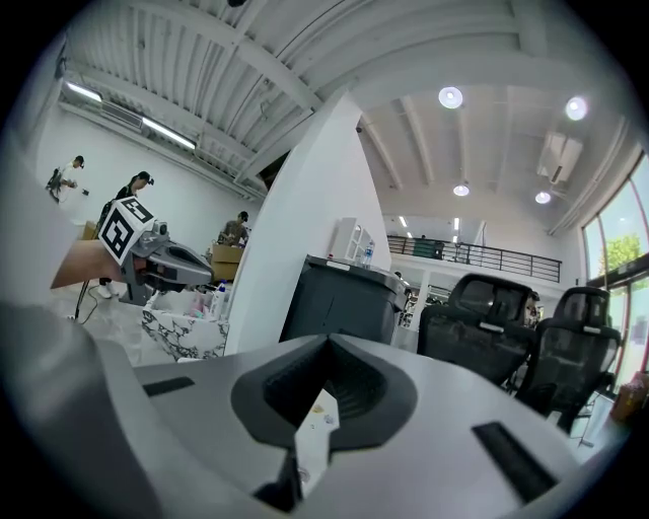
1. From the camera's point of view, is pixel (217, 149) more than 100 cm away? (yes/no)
yes
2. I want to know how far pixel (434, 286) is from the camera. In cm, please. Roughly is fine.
approximately 444 cm
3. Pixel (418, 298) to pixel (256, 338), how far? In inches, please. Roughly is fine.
approximately 195 in
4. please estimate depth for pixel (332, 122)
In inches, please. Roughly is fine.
approximately 32 in
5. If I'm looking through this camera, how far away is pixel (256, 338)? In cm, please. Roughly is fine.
approximately 70 cm
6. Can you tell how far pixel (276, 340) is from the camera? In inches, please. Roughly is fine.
approximately 31 in
